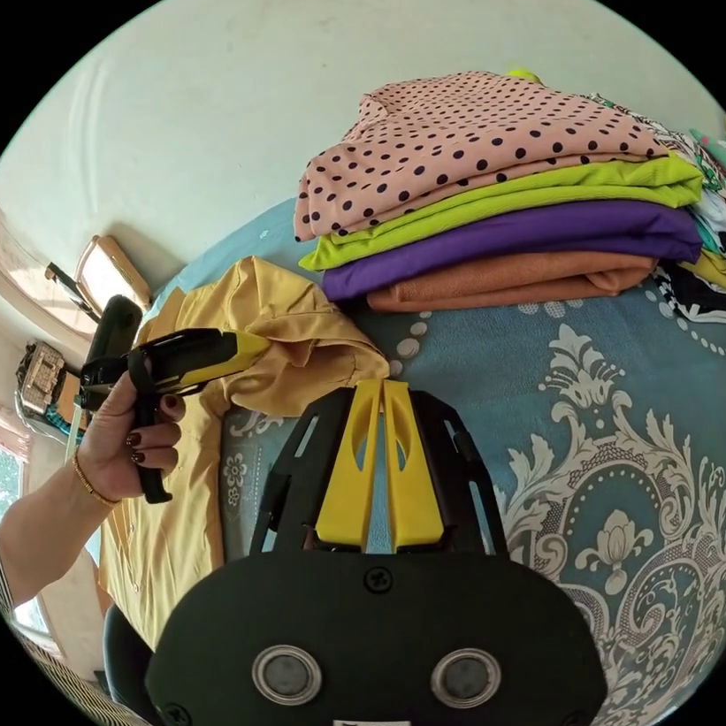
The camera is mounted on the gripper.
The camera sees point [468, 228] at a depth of 12cm.
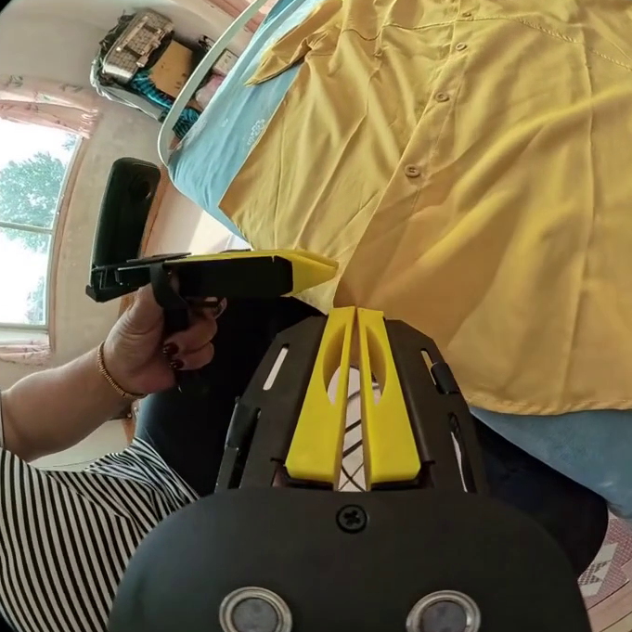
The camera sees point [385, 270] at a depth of 21cm.
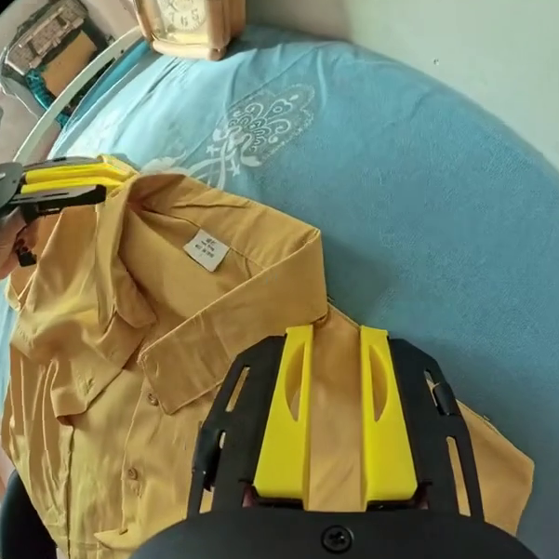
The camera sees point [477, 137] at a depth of 17cm.
